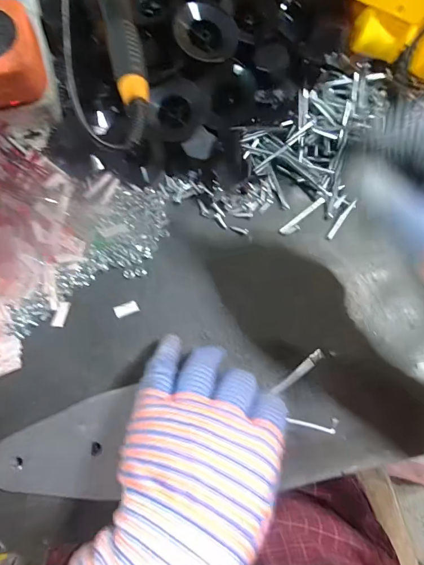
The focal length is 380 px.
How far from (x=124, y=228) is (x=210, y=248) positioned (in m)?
0.07

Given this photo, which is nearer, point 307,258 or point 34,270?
point 34,270

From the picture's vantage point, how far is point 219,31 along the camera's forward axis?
0.29 metres

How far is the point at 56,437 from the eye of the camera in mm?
250

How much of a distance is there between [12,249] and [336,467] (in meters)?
0.28

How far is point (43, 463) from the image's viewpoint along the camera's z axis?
0.25m

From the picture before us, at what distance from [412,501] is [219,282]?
1.05m

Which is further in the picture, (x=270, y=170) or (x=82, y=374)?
(x=270, y=170)

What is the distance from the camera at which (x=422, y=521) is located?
989 mm

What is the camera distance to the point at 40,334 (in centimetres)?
27.4

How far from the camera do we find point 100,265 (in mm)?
285

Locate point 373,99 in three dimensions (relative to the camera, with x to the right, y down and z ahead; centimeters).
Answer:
(13.3, -15.1, 31.0)

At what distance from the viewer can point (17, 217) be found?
0.27 meters

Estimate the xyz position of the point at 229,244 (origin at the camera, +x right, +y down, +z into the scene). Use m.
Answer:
(0.014, -0.030, 0.301)

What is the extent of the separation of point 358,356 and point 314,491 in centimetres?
19.7

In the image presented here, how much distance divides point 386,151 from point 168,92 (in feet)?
0.60

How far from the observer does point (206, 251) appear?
0.30m

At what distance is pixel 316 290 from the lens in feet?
0.98

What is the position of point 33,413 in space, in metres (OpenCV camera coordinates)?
(-0.123, 0.091, 0.259)

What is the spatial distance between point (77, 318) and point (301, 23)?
28.4 cm

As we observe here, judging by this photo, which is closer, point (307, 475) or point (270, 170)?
point (307, 475)
